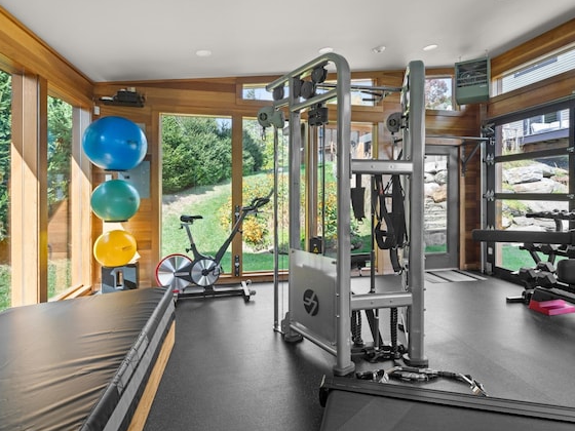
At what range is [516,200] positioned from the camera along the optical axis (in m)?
5.21

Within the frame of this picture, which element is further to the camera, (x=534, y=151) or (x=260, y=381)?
(x=534, y=151)

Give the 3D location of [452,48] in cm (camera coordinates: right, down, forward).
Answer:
(206, -209, 490)

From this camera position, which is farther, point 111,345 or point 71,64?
point 71,64

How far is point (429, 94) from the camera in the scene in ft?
19.3

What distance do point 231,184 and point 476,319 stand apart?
10.7ft

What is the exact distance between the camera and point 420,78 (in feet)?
8.47

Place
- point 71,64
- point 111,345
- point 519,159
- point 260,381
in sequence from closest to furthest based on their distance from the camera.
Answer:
point 111,345, point 260,381, point 71,64, point 519,159

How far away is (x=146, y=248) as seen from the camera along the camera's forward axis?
4967mm

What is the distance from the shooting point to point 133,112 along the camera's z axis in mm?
4882

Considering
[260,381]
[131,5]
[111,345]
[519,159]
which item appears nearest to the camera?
[111,345]

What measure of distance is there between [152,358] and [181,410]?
0.33 m

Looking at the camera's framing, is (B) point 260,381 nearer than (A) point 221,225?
Yes

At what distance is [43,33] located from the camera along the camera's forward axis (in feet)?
11.1

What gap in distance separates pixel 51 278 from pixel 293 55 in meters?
3.50

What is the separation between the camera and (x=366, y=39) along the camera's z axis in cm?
428

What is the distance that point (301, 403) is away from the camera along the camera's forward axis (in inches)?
85.6

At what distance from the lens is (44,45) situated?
359 cm

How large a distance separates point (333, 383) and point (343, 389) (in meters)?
0.10

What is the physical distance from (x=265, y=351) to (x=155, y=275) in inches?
85.7

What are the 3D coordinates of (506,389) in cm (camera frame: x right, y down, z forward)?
(128, 101, 227)

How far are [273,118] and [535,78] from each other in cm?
363

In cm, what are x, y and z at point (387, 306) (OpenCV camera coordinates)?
(65, 59, 256)
